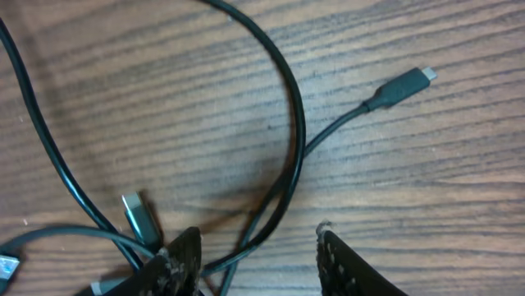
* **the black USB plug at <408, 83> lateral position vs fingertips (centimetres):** right: 8
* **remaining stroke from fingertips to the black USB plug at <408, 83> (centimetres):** 7
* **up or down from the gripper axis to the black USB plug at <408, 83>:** up
